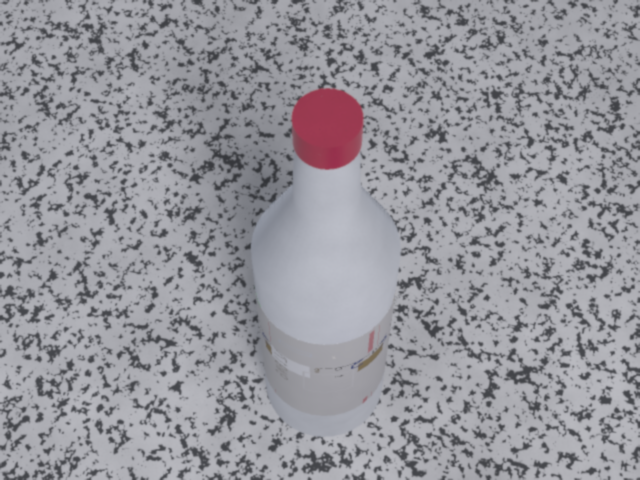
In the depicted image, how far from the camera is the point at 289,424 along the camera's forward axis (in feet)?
2.33

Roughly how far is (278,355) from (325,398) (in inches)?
1.95

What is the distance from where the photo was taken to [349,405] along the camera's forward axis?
26.20 inches

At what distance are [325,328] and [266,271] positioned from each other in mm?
43

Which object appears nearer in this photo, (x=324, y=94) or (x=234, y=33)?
(x=324, y=94)

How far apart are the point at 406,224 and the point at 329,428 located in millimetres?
165

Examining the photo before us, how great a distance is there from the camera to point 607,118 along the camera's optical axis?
0.82 meters

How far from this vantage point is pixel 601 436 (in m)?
0.71

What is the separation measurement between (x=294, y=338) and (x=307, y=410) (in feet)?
0.34

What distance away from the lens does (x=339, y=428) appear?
2.288 feet

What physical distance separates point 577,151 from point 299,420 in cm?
29.4

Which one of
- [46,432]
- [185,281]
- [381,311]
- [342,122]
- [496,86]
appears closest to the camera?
[342,122]

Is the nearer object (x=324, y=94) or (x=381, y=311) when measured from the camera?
(x=324, y=94)

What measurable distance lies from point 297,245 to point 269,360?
13.8 cm

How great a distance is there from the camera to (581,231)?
0.78m

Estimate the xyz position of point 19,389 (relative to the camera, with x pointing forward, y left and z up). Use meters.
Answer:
(0.723, 0.196, -0.097)

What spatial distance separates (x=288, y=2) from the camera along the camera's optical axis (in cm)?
87.7

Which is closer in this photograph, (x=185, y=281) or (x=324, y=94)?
(x=324, y=94)

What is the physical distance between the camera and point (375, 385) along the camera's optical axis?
2.202 ft

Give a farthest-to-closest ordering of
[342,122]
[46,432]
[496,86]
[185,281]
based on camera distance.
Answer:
[496,86], [185,281], [46,432], [342,122]

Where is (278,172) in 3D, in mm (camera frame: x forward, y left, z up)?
(802, 30, 49)

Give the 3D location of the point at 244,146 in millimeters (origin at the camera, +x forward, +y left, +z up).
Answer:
(813, 55, 68)

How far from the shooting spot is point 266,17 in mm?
870
